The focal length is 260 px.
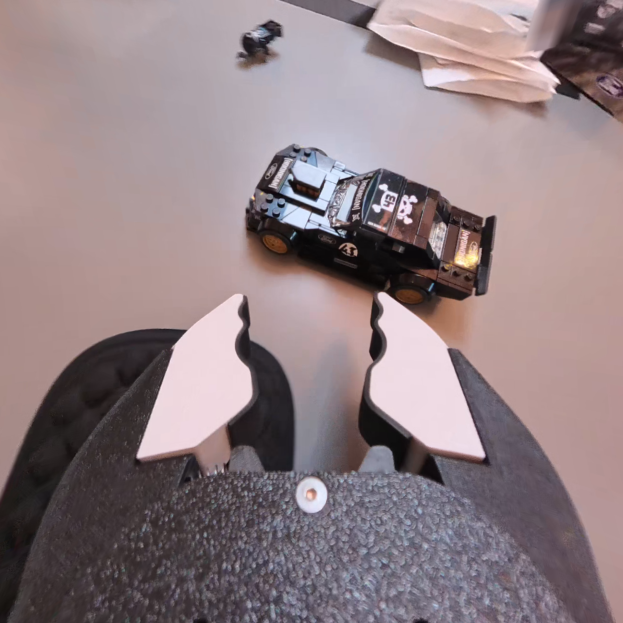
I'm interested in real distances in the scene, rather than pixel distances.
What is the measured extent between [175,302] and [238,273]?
44 millimetres

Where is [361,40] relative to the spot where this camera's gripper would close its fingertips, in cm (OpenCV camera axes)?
(5.5, -28.8, 14.1)

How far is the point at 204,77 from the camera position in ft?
0.78

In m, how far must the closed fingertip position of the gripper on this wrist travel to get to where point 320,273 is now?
0.05

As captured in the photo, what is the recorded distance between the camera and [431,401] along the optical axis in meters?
0.07

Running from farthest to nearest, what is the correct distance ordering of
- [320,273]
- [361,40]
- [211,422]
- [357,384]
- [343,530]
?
1. [361,40]
2. [320,273]
3. [357,384]
4. [211,422]
5. [343,530]

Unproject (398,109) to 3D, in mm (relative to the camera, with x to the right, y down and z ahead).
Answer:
(86, -198, 256)

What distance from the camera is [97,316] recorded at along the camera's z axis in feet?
0.52

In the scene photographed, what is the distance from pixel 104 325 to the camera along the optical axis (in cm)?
15.7

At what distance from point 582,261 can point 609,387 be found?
4.14 inches

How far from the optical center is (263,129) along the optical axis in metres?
0.23

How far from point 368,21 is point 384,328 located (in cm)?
39.5

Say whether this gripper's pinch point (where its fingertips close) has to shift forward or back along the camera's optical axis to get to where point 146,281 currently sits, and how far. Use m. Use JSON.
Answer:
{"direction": "forward", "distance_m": 0.025}

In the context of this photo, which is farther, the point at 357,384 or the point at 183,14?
the point at 183,14

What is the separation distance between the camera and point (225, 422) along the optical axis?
0.07 meters

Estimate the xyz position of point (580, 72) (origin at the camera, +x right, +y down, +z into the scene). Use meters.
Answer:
(0.305, -0.271, 0.297)

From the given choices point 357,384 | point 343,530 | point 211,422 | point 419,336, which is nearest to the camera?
point 343,530

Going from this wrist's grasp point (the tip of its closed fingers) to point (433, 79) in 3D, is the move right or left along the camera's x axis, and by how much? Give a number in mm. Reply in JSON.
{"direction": "right", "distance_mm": 127}

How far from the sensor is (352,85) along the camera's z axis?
0.26 meters

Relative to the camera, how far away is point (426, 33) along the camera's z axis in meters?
0.26

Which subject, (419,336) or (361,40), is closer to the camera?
(419,336)

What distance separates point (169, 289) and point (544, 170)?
13.84 inches

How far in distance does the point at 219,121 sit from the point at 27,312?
197mm

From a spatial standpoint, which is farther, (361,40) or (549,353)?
(361,40)

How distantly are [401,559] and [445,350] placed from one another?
63mm

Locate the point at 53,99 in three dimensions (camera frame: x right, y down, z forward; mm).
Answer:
(-204, -168, 207)

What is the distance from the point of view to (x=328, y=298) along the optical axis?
0.18m
